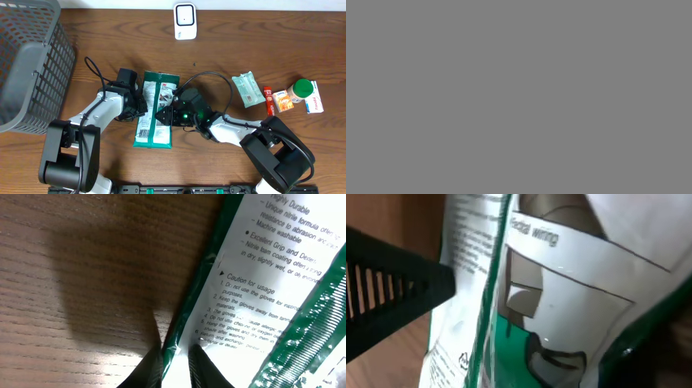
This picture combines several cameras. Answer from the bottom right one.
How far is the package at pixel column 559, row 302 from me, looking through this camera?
I'd estimate 7.9 cm.
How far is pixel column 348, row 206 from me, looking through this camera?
I'd estimate 26.3 cm.
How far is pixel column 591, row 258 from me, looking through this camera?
I'd estimate 7.6 cm.
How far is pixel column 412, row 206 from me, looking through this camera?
I'd estimate 18.4 cm.
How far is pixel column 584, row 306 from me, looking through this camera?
I'd estimate 7.7 cm.
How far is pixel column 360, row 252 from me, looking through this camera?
I'd estimate 11.1 cm.
